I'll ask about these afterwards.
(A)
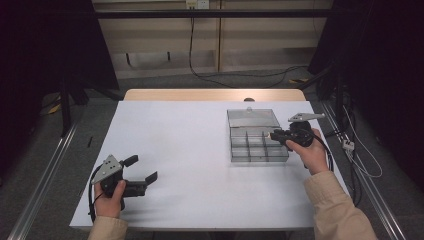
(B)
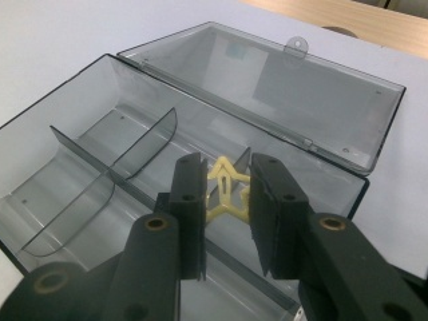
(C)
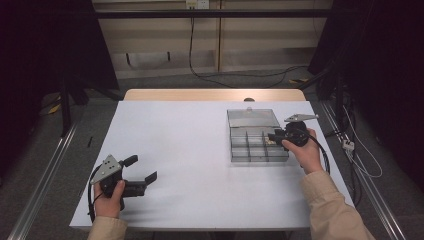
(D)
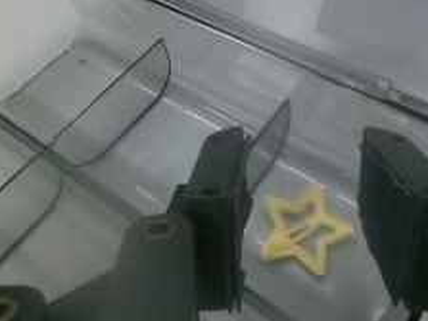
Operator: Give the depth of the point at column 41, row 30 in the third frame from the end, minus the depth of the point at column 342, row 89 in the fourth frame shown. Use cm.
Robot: 17.4 centimetres
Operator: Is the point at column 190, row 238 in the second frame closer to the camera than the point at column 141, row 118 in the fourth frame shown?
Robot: yes
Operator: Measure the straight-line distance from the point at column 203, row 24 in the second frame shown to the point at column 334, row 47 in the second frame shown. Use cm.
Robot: approximately 12.5 centimetres
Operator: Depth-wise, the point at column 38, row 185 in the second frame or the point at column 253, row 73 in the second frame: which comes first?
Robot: the point at column 38, row 185 in the second frame
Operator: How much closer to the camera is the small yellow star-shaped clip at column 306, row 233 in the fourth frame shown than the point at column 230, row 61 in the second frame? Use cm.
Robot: 11.3 centimetres
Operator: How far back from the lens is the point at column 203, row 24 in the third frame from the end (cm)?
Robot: approximately 28.7 centimetres
